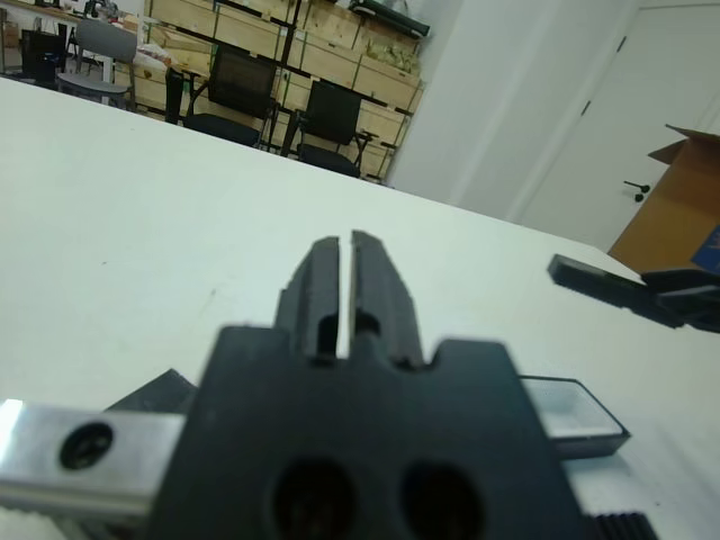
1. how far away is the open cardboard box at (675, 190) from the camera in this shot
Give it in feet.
It's roughly 5.7ft from the lens.
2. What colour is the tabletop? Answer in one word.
White
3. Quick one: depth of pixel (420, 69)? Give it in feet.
Around 10.5ft.
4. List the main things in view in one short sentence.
In view are a gripper, a table, chairs, wooden crates, a door and a cardboard box.
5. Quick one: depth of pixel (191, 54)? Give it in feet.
Looks like 10.5ft.
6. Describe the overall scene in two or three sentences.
A dark gripper reaches over a large pale tabletop in an indoor workspace. Several chairs stand beyond the table in front of stacked wooden crates. A door and part of a cardboard box are on the right.
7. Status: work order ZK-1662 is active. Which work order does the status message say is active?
The active work order is ZK-1662.
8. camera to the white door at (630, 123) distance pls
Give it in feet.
7.8ft from the camera.
